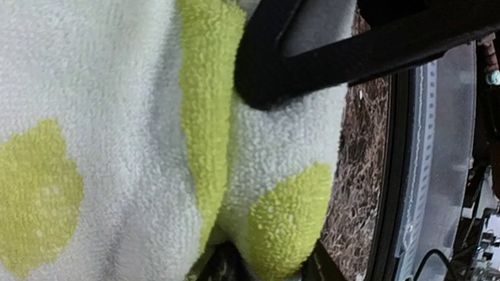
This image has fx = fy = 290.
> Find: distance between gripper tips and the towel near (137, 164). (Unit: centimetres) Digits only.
5.6
